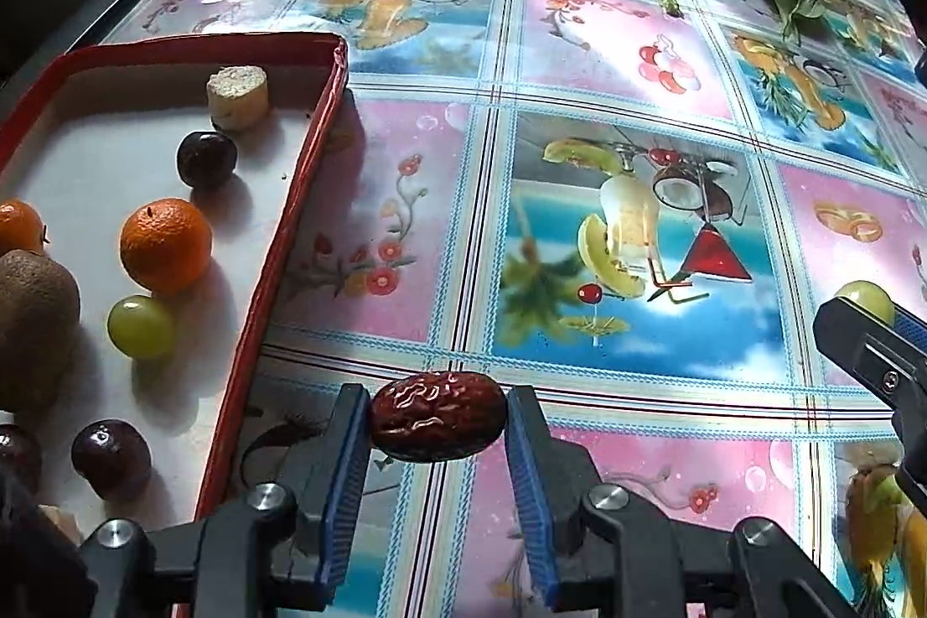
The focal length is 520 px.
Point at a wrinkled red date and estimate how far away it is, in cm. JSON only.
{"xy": [438, 428], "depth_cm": 10.8}
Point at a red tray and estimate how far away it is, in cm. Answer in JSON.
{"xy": [284, 218], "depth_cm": 16.5}
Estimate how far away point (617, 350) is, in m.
0.174
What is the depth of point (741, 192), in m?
0.213
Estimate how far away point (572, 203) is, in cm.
20.8
